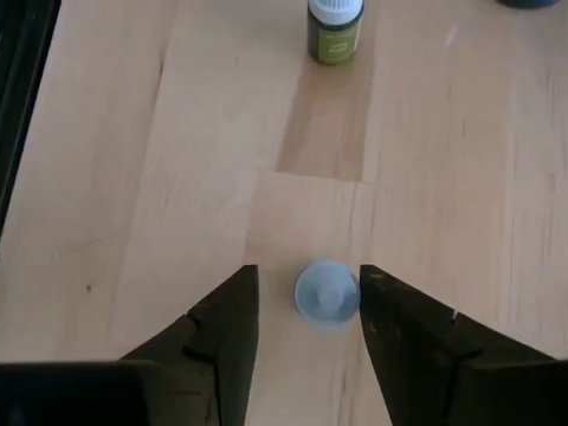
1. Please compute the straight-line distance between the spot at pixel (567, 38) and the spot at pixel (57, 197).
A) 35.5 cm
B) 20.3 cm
B)
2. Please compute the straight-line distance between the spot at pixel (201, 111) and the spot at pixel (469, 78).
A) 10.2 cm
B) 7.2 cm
A)
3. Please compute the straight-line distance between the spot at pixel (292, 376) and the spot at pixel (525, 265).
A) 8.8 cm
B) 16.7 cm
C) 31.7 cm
A)
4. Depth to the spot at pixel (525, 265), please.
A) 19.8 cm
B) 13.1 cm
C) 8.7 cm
B)
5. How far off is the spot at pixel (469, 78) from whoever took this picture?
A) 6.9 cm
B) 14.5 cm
B)
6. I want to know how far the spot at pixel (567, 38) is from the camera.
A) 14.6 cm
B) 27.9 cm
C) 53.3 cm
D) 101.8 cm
A)
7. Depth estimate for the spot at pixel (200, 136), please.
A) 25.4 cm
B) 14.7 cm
B)
